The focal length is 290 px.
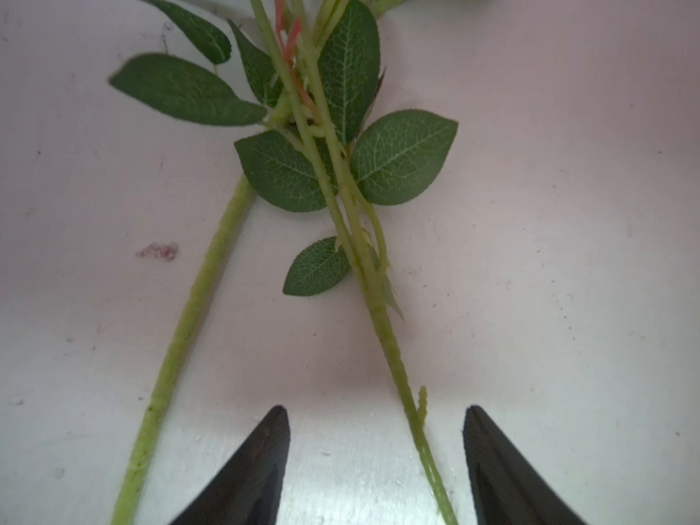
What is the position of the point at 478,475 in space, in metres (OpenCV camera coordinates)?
(0.036, 0.056, 0.081)

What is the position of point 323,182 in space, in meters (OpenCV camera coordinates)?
(-0.010, -0.029, 0.115)

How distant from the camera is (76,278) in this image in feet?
0.405

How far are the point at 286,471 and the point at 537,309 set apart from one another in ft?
0.418

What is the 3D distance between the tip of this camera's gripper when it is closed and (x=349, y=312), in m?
0.045

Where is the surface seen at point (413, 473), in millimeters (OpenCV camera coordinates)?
(27, 84, 124)

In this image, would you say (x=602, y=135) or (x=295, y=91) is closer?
(x=295, y=91)

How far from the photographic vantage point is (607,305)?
0.132 meters

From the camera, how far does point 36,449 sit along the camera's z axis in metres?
0.120

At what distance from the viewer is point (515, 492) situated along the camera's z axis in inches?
2.34

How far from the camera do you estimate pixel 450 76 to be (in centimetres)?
13.6

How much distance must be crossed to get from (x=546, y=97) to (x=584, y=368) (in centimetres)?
12.5

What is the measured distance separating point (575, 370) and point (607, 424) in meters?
0.029

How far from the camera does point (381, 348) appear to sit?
12.7cm

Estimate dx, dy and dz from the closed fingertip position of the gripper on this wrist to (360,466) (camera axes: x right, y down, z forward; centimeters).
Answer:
(-0.3, 3.0, 2.9)

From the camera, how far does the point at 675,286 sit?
0.135 metres

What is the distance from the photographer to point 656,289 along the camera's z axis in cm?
13.4

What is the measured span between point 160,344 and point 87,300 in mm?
31

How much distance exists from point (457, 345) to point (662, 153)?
0.146 m

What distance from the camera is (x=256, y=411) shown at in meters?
0.123

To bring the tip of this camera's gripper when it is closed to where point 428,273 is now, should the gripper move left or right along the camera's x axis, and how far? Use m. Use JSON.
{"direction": "right", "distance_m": 0.028}

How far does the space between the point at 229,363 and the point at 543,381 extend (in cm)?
13.8

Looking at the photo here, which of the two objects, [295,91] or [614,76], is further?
[614,76]

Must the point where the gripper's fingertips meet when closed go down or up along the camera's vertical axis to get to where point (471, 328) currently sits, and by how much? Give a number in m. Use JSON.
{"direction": "up", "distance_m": 0.022}
